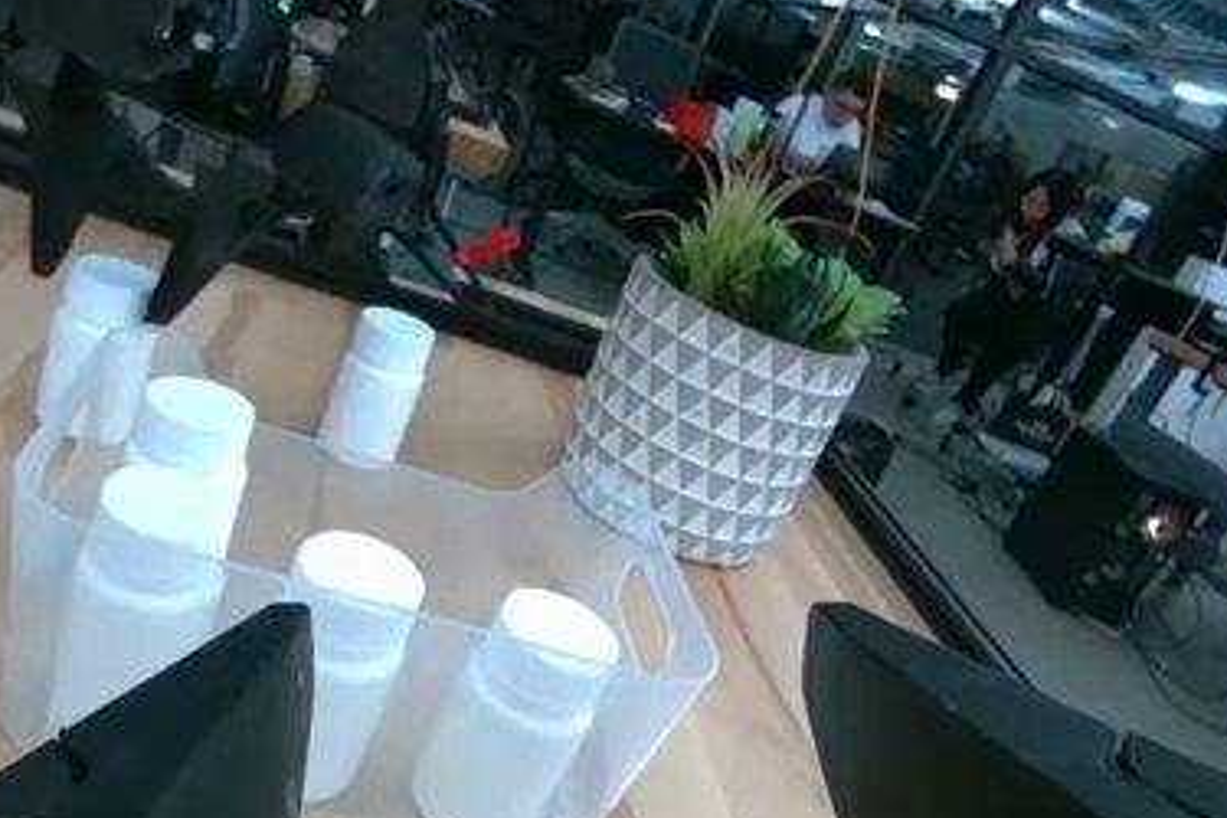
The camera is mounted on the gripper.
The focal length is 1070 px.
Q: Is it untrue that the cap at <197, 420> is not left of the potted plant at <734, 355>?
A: yes
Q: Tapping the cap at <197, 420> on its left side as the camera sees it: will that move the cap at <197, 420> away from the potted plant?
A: no
